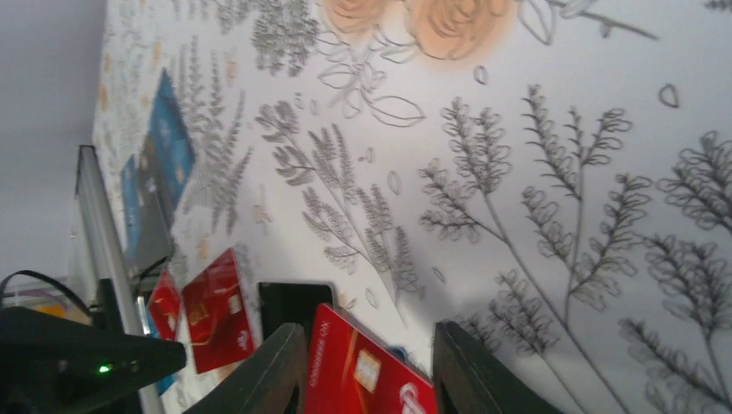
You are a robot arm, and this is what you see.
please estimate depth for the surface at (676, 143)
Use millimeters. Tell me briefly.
Looks like 63 millimeters.
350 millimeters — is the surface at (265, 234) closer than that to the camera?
yep
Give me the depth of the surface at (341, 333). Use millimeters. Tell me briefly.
About 125 millimeters.
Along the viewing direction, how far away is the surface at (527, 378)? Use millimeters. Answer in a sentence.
The camera is 82 millimeters from the surface at (527, 378).
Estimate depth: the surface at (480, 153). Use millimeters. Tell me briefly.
89 millimeters.
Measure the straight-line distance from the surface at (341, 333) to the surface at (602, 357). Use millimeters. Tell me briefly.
Close to 77 millimeters.
